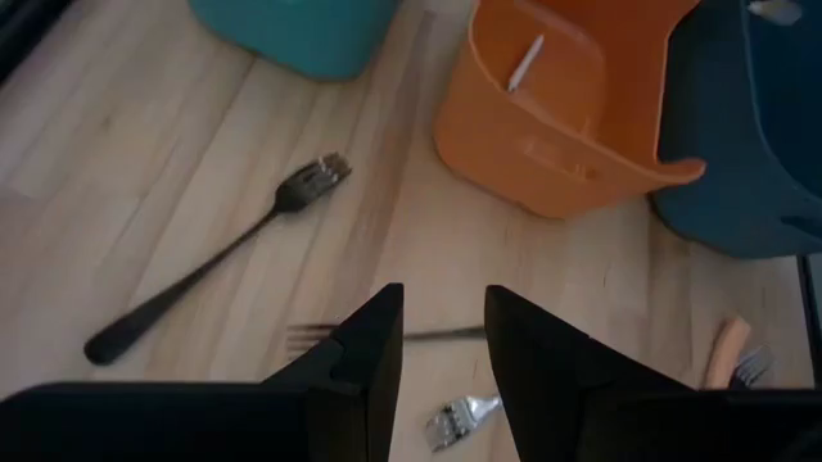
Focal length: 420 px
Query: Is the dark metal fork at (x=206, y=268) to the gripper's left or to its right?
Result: Looks like left.
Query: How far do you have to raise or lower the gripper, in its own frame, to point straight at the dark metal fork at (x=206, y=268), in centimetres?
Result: Shift 5.8 cm down.
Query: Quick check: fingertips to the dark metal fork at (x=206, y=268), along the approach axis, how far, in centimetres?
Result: Approximately 15.0 cm.
